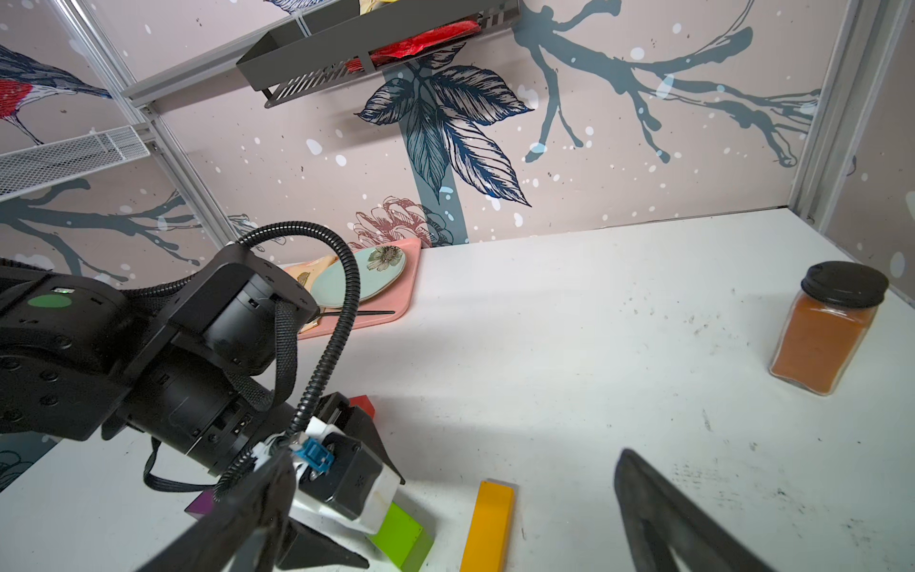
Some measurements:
If the end effector wanted to touch the green block, how should it shift along each of its own axes? A rough figure will do.
4 cm to the left, 20 cm down, 8 cm forward

sideways offset the yellow bar vs gripper
A rough figure will do.
3 cm to the right

How far does the arm still need to advance before the fingertips are even with the yellow bar? A rough figure will do.
about 9 cm

